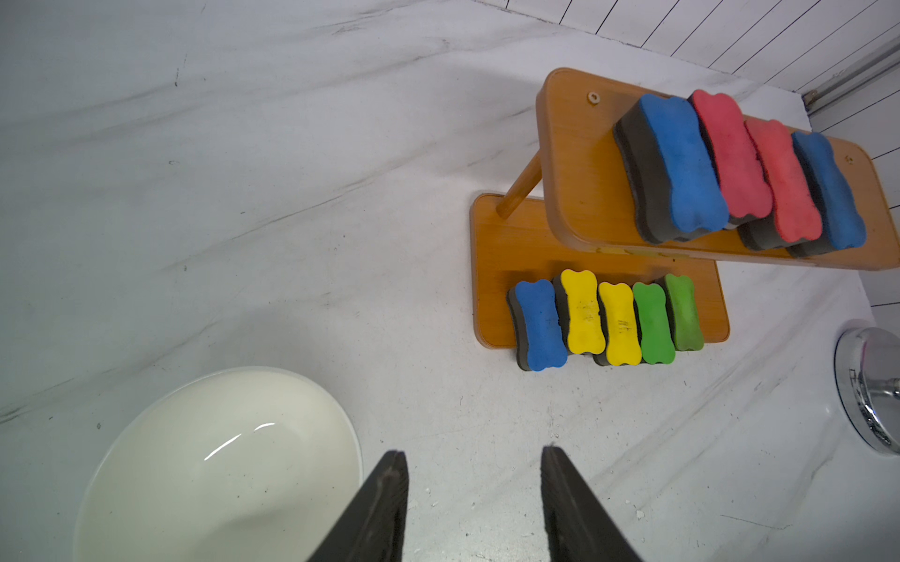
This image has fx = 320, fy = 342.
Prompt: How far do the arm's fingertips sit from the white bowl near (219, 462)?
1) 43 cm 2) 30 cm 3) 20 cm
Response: 3)

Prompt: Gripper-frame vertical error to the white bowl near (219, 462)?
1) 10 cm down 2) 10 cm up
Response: 1)

